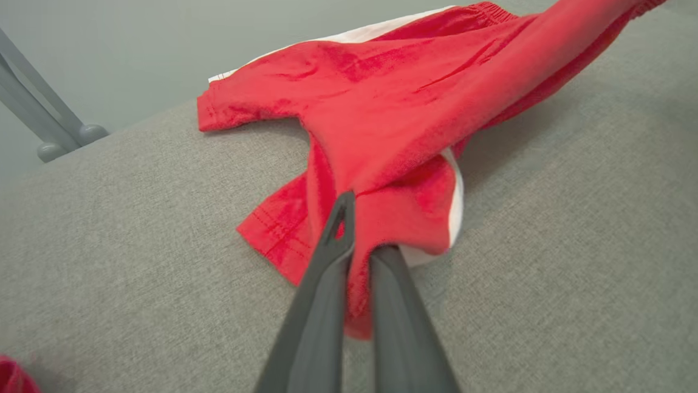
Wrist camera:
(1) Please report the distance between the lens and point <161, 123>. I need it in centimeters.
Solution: 26.4 cm
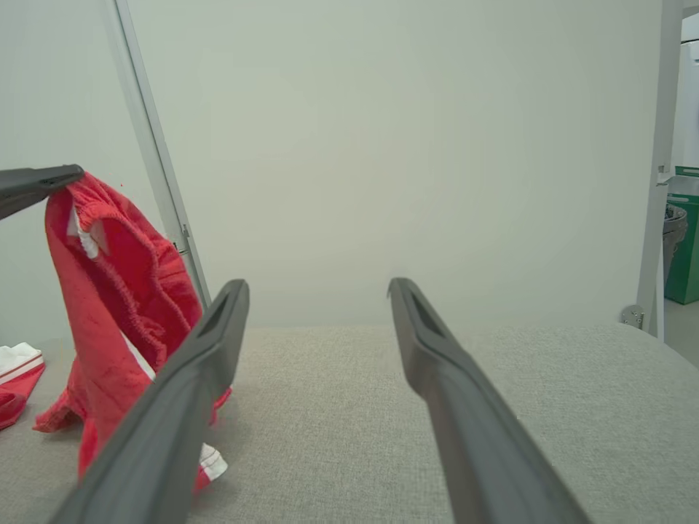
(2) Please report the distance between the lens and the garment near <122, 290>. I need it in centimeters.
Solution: 23.8 cm
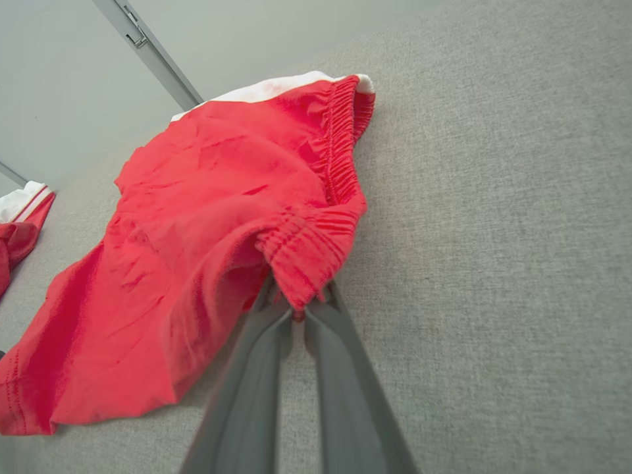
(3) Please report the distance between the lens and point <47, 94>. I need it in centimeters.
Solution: 76.9 cm
